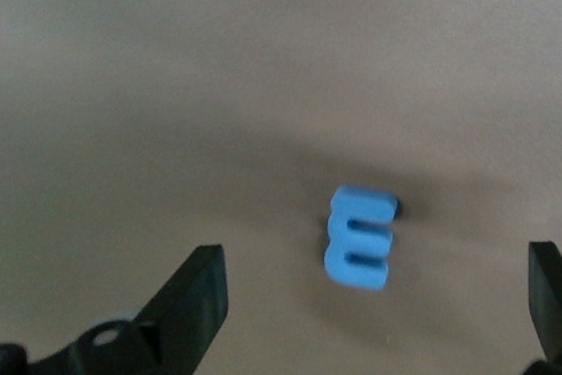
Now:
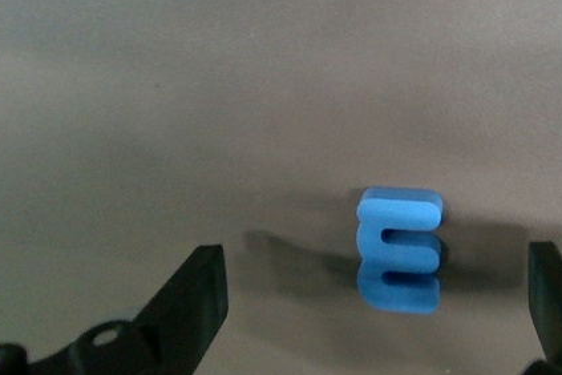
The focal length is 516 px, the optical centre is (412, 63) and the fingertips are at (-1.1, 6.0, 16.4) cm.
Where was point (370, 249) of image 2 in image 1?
[337, 235]
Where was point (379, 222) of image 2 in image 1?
[346, 213]
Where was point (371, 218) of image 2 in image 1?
[340, 210]
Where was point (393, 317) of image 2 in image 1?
[350, 290]
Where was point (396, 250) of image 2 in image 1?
[357, 237]
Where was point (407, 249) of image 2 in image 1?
[366, 237]
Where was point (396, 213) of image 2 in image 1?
[360, 207]
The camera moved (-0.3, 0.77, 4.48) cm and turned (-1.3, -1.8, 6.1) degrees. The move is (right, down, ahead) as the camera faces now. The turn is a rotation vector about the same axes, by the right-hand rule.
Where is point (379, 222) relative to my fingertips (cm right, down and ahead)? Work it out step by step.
In image 1: (346, 213)
Lens distortion: small
With the camera's turn undone = (346, 213) rotated by (1.3, 1.8, -6.1) degrees = (378, 205)
Parallax in y = 205 - 222 = -17 px
Pixels from centre = 205 - 63 = 142 px
Depth = (focal length × move down - pixels from centre × move ahead) / parallax = (516 × 0.77 - 142 × 4.48) / (-17) = (397.32 - 636.16) / (-17) = -238.84 / (-17) = 14.0 cm
Right of the camera = (x - centre x) × depth / focal length = (379 - 412) × 14.0 / 516 = -0.9 cm
Down from the camera = (y - centre y) × depth / focal length = (222 - 63) × 14.0 / 516 = 4.3 cm
From the fingertips = (right, down, depth) - fingertips = (-0.9, 4.3, 14.0) - (-1.1, 6.0, 16.4) = (0.2, -1.7, -2.4) cm
Would closing now pinch that exact spot? no
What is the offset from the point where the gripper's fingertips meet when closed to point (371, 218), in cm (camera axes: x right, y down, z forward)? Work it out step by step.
In image 1: (340, 210)
Lens distortion: small
With the camera's turn undone = (340, 210) rotated by (1.3, 1.8, -6.1) degrees = (372, 203)
Parallax in y = 203 - 218 = -15 px
Pixels from centre = 203 - 63 = 140 px
Depth = (focal length × move down - pixels from centre × move ahead) / parallax = (516 × 0.77 - 140 × 4.48) / (-15) = (397.32 - 627.2) / (-15) = -229.88 / (-15) = 15.3 cm
Right of the camera = (x - centre x) × depth / focal length = (371 - 412) × 15.3 / 516 = -1.2 cm
Down from the camera = (y - centre y) × depth / focal length = (218 - 63) × 15.3 / 516 = 4.6 cm
From the fingertips = (right, down, depth) - fingertips = (-1.2, 4.6, 15.3) - (-1.1, 6.0, 16.4) = (-0.1, -1.4, -1.1) cm
Would closing now pinch that exact spot? maybe
